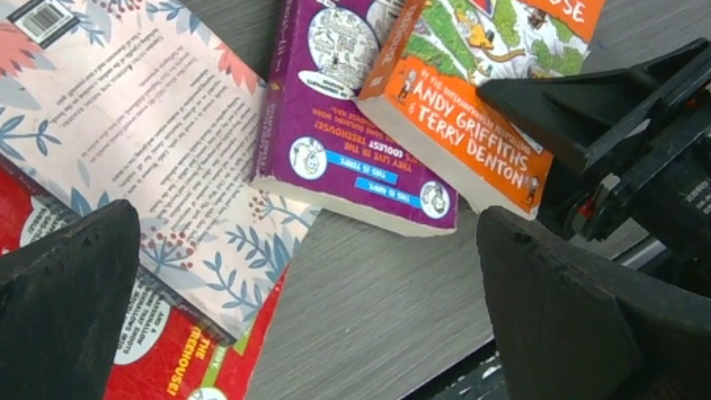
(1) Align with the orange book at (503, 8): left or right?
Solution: Right
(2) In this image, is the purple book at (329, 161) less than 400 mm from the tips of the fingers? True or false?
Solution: True
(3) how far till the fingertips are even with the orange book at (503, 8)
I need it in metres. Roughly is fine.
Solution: About 0.22 m
